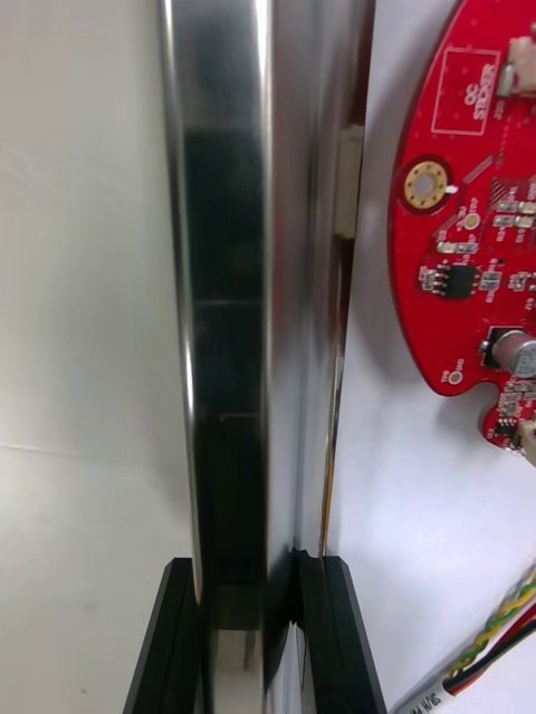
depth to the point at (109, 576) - 126 mm
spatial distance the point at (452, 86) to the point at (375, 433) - 67 mm
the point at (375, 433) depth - 99 mm
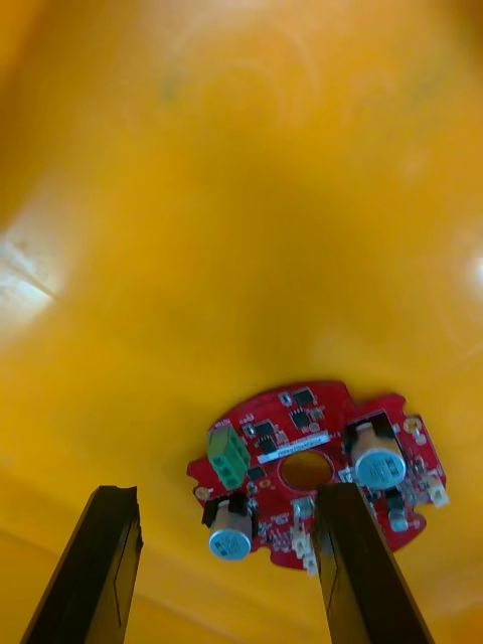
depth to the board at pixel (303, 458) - 150 mm
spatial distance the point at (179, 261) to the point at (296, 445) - 79 mm
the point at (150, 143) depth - 102 mm
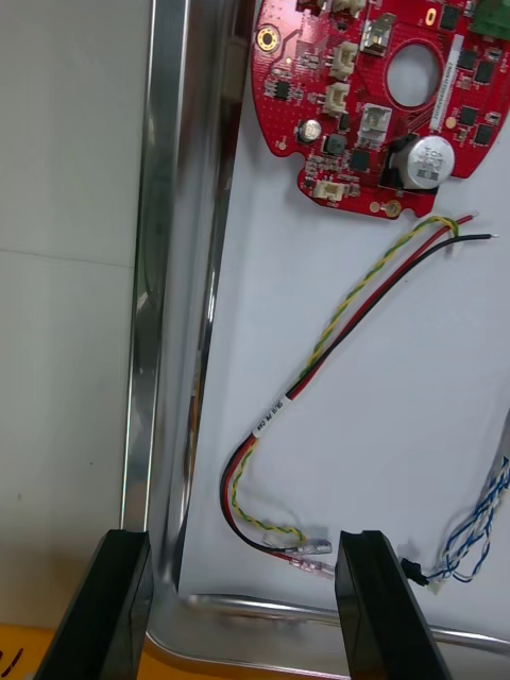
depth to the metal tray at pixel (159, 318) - 143 mm
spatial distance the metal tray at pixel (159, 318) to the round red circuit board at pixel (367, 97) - 101 mm
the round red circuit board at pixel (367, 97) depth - 138 mm
